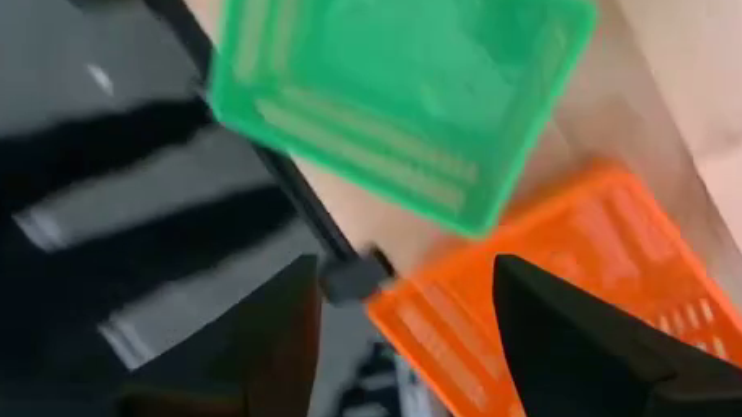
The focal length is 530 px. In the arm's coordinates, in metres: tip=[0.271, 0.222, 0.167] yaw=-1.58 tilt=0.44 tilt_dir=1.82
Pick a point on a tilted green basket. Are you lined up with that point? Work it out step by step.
Tilted green basket: pixel (393, 51)
Spot straight below the gripper: (530, 81)
Offset right in the picture ≈ -0.073 m
Offset up in the picture ≈ 0.002 m
Picture right, in the arm's axes = (cos(yaw), sin(yaw)) = (cos(-1.58), sin(-1.58)) = (-0.009, -1.000)
Picture up, in the arm's axes = (-sin(yaw), cos(yaw)) = (1.000, -0.009)
Move = offset right × picture right + offset up × picture up = -0.073 × (-0.009, -1.000) + 0.002 × (1.000, -0.009) = (0.003, 0.073) m
Goal = tip + move = (0.271, 0.222) + (0.003, 0.073) = (0.274, 0.295) m
Length of the move = √(0.003² + 0.073²) = 0.073 m
Lined up (within 0.02 m)? 0.073 ≥ 0.02, so no
